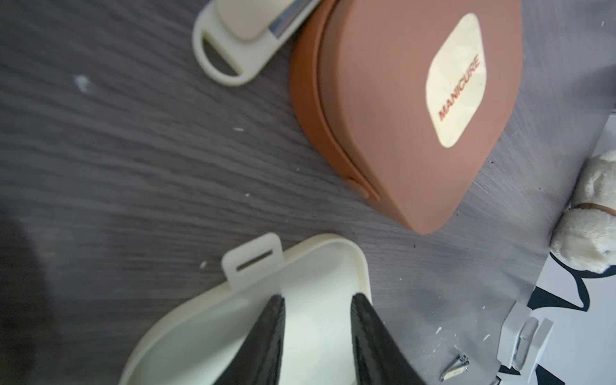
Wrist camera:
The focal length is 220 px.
In this photo, of the point at <447, 364> and the point at <372, 363>, the one closer to the camera is the point at <372, 363>.
The distance separating the point at <540, 66> and the point at <258, 47> is roughly 0.27m.
The depth of the point at <540, 66> exceeds that of the point at <259, 312> by 0.10m.
From the point at <372, 363> to the point at <447, 364> it is 0.31m.
The distance from the camera to the point at <258, 47> is 0.06m.
In camera coordinates, the point at <525, 253> has a depth of 0.37m.
The estimated distance from the point at <427, 45> to the point at <525, 253> is 0.47m.
